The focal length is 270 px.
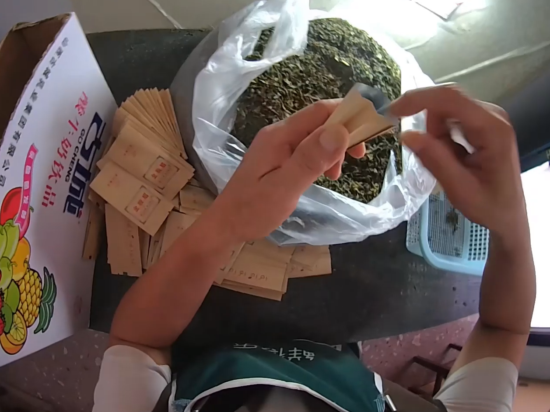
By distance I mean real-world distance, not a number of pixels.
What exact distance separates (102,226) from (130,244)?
5.1 cm

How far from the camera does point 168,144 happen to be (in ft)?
1.018

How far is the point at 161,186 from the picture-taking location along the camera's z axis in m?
0.330

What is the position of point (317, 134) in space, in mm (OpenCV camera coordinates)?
(25, -41, 150)

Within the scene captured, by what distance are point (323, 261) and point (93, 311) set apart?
37.4cm

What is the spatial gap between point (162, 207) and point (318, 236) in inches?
8.08

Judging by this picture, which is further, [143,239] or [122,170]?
[143,239]

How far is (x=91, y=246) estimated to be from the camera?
0.316 meters

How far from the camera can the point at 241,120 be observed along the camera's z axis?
0.271 m

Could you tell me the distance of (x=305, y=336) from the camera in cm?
38.0

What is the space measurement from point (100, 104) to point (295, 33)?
257 mm

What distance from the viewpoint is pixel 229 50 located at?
21.3 cm

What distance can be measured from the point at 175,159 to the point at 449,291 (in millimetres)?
556

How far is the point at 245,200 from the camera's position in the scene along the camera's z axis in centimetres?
17.4

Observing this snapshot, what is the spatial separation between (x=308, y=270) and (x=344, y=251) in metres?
0.071

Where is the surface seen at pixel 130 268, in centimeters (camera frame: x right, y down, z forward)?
(-21.2, 9.5, 34.8)

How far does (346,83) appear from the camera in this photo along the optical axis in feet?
1.053

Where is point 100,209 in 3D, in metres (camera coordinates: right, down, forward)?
(-0.238, 0.007, 0.312)

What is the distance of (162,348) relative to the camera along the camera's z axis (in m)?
0.258
